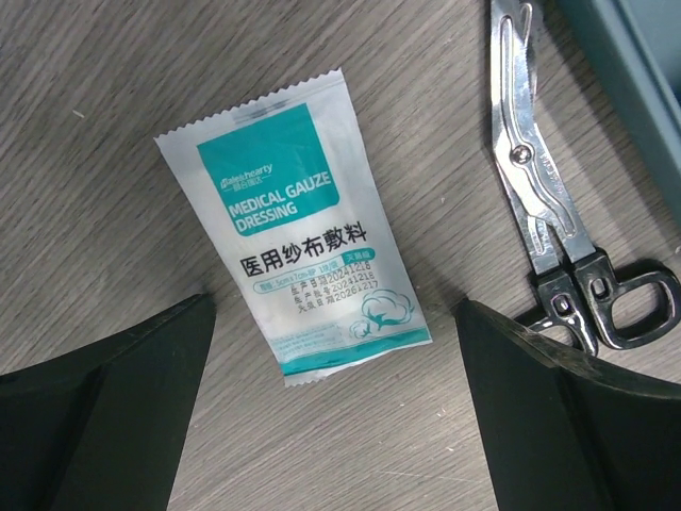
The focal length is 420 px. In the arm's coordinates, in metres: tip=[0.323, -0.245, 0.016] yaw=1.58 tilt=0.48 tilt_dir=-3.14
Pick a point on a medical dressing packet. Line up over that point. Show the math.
Medical dressing packet: pixel (272, 172)
Going straight down, the gripper lands at: (334, 303)
Gap right in the image ≈ -0.019 m
Gap up in the image ≈ 0.047 m
Image right, in the arm's axes = (cos(yaw), sin(yaw)) = (cos(1.58), sin(1.58)) = (-0.009, 1.000)
Image up, in the arm's axes = (-sin(yaw), cos(yaw)) = (-1.000, -0.009)
Move = gap right × image right + gap up × image up = -0.019 × (-0.009, 1.000) + 0.047 × (-1.000, -0.009) = (-0.047, -0.019) m
Target = tip + move = (0.323, -0.245) + (-0.047, -0.019) = (0.276, -0.264) m
Length of the move = √((-0.047)² + (-0.019)²) = 0.051 m
Lined up before moving (within 0.02 m)? 0.051 ≥ 0.02, so no
